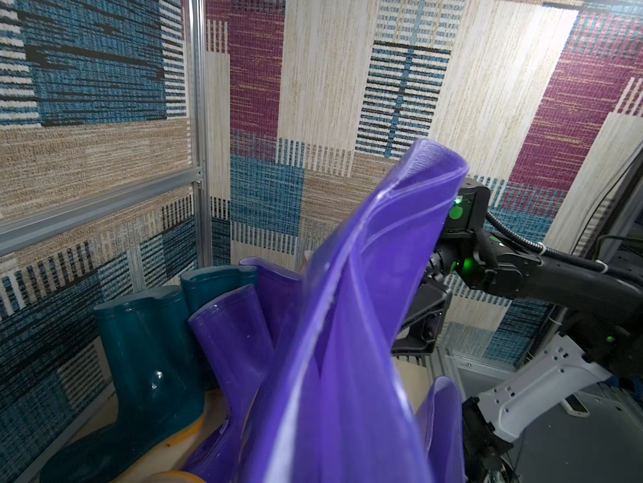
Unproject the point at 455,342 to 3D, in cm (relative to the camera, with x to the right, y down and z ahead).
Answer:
(40.8, 28.7, 82.8)

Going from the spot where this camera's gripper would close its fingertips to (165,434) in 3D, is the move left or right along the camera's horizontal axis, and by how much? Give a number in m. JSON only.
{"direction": "left", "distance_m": 0.044}

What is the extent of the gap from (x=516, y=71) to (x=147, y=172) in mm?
799

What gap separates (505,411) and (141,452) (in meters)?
0.59

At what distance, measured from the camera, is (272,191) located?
0.75 metres

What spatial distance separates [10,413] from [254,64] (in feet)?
2.48

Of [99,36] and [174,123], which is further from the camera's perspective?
[174,123]

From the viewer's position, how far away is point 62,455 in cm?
44.9

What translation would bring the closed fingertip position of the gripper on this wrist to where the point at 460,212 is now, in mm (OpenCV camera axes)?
(162, -80, 218)

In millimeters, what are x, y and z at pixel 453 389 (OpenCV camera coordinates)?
(189, 197, 389)

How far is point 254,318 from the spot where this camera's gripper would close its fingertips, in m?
0.48

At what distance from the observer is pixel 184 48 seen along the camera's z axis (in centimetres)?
61.3

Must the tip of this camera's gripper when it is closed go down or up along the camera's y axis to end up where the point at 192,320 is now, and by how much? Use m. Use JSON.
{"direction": "down", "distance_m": 0.081}

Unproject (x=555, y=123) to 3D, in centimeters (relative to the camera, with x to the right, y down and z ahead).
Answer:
(48.7, -22.9, 55.0)

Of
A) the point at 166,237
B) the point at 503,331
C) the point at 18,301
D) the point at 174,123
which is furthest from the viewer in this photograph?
the point at 503,331

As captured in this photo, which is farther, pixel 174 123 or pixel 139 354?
pixel 174 123

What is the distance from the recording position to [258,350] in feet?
1.81

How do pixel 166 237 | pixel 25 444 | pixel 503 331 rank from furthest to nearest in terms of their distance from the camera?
pixel 503 331 → pixel 166 237 → pixel 25 444

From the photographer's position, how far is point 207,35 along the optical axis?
24.63 inches

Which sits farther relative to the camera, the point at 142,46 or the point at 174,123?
the point at 174,123

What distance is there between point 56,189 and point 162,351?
0.985 feet

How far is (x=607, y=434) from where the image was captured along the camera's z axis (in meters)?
0.66

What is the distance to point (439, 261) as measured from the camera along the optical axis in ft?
1.02

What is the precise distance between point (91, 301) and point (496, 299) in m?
0.96

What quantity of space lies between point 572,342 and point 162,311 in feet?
2.13

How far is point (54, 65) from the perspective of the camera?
386 mm

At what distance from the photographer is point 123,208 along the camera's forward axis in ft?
1.72
